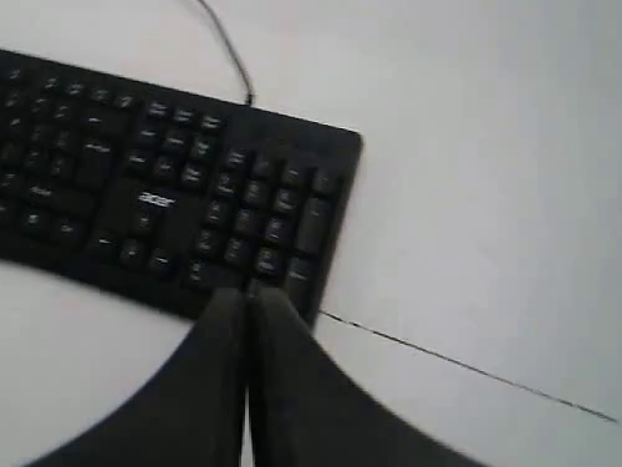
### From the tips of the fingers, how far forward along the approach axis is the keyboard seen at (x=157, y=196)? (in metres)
Close to 0.263 metres.

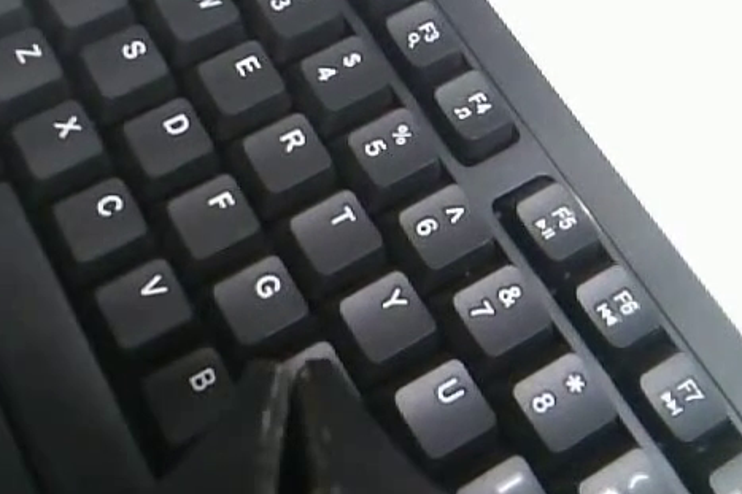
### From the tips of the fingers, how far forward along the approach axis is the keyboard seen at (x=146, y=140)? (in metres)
Close to 0.051 metres.

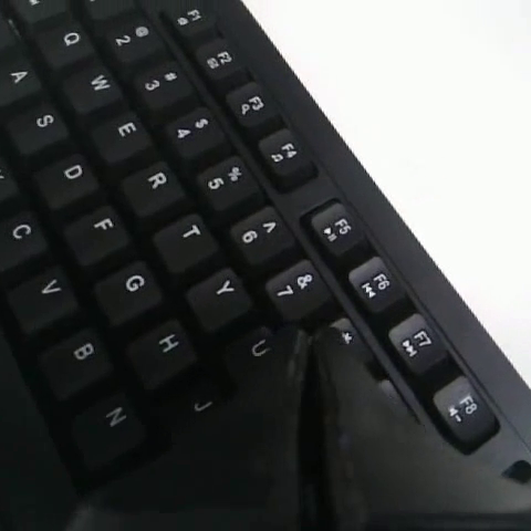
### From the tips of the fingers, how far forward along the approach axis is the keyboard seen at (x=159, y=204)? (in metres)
Close to 0.047 metres.

